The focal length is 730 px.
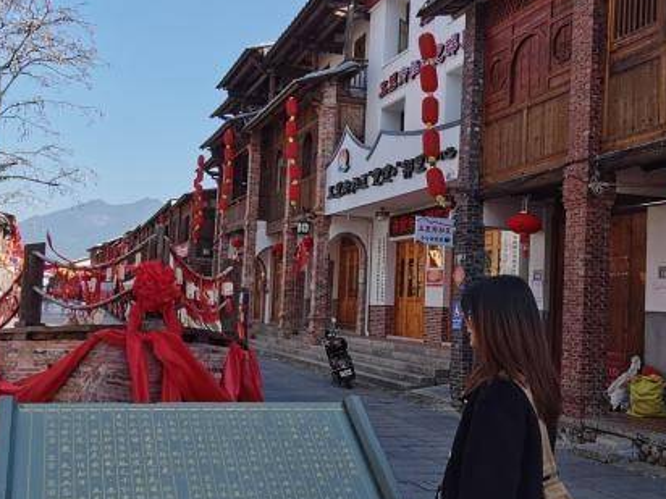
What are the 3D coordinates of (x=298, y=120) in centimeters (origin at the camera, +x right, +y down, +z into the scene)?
(-103, -377, 2127)

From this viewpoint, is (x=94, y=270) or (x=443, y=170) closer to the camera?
(x=94, y=270)

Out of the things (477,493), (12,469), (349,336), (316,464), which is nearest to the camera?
(477,493)

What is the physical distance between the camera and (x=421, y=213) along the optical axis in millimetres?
16593

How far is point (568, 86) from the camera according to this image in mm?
9558

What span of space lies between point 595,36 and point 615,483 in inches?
204

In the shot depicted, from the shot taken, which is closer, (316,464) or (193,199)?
(316,464)

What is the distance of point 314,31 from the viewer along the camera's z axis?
2133cm

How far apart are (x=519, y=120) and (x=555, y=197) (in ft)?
5.65

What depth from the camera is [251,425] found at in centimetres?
345

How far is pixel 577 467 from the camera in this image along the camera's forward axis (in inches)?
308

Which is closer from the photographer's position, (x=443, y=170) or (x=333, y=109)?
(x=443, y=170)

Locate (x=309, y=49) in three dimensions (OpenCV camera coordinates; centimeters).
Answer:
(-72, -603, 2194)

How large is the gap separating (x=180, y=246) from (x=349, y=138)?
65.1ft

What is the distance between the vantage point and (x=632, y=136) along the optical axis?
849cm

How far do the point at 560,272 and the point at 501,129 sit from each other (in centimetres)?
261

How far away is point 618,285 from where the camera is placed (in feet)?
36.0

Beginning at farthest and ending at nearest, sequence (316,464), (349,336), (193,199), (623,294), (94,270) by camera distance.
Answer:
1. (193,199)
2. (349,336)
3. (623,294)
4. (94,270)
5. (316,464)

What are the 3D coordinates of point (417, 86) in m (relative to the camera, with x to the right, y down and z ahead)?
(1.85, -3.60, 16.24)

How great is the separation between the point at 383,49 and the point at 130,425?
16.2m

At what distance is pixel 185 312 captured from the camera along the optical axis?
6.06m

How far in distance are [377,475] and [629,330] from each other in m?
8.31

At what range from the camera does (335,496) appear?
10.5 feet
